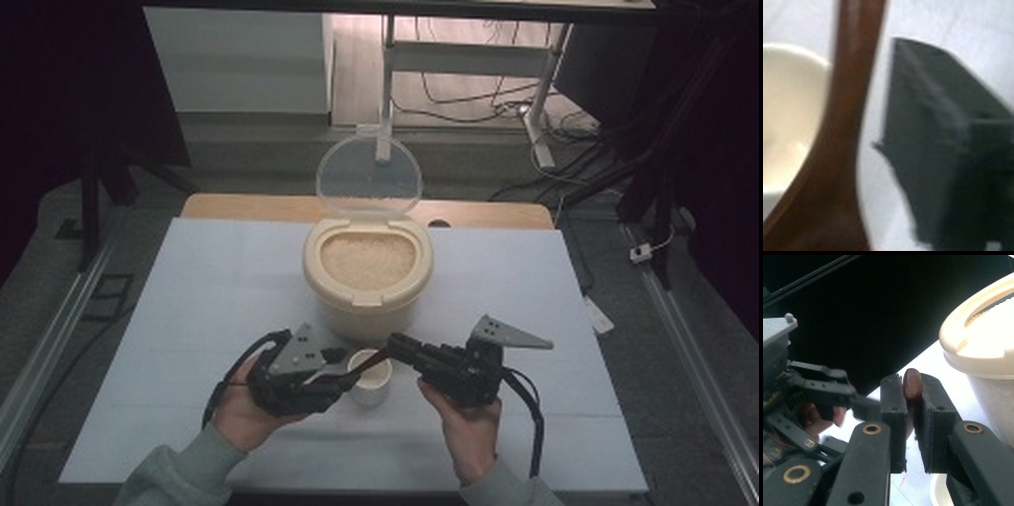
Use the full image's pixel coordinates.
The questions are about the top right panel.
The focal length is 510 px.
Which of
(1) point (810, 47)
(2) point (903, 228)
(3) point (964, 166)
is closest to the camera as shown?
(3) point (964, 166)

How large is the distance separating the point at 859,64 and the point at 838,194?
0.088 ft

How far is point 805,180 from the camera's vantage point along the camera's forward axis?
10.1 cm

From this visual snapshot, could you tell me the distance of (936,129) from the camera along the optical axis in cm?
9.2

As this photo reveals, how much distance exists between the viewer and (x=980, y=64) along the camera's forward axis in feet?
0.932

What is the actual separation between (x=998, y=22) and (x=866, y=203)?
0.447 feet

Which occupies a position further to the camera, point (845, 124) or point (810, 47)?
point (810, 47)

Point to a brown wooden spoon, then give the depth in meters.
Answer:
(827, 198), 0.103 meters

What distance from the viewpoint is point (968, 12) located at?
0.997 ft

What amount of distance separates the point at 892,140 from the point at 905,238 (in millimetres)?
120

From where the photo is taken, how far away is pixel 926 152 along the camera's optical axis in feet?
0.316

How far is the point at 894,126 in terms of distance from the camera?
11.4 centimetres

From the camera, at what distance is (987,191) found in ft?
0.296

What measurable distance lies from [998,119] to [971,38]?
8.42 inches

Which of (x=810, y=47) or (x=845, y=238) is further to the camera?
(x=810, y=47)

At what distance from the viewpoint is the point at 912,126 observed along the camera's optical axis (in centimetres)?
10.3

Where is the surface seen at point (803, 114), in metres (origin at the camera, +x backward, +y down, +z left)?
(-0.210, -0.004, 0.036)

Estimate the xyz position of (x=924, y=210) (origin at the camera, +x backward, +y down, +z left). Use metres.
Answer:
(-0.098, 0.016, -0.006)
